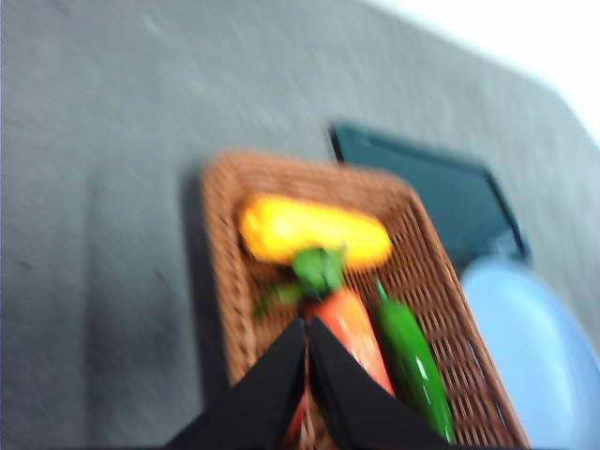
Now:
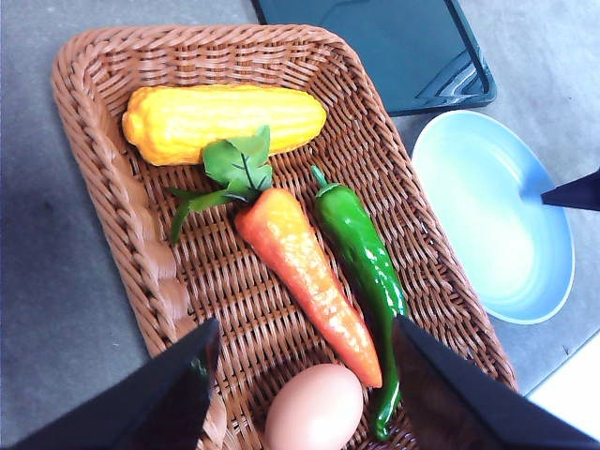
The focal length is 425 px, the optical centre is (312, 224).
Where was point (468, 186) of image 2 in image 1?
[509, 334]
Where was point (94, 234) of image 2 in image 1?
[188, 305]
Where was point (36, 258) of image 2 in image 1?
[140, 314]
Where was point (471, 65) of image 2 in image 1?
[509, 230]
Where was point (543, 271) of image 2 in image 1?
[584, 434]
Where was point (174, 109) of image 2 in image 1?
[282, 213]
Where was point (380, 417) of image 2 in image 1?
out of view
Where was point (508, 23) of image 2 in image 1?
[542, 203]
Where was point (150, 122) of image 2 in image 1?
[262, 220]
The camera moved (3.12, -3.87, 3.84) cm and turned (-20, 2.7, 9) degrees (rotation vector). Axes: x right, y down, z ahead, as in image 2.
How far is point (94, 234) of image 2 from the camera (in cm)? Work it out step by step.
Same point in image 1: (188, 305)
Lens distortion: small
Corrected for the turn = (188, 305) rotated by (20, -2.7, -9) degrees = (170, 176)
Parallax in x = 170 - 94 = 76 px
Pixels from centre = 170 - 312 = -142 px
Depth = (focal length * move right - pixels from centre * move ahead) / parallax = (425 * 3.12 - (-142) * 3.84) / 76 = (1326 - (-545.28)) / 76 = 1871.28 / 76 = 24.6 cm
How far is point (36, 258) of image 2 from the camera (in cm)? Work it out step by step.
Same point in image 1: (140, 314)
Lens distortion: small
Corrected for the turn = (140, 314) rotated by (20, -2.7, -9) degrees = (125, 192)
Parallax in x = 125 - 36 = 89 px
Pixels from centre = 125 - 312 = -187 px
Depth = (focal length * move right - pixels from centre * move ahead) / parallax = (425 * 3.12 - (-187) * 3.84) / 89 = (1326 - (-718.08)) / 89 = 2044.08 / 89 = 23.0 cm
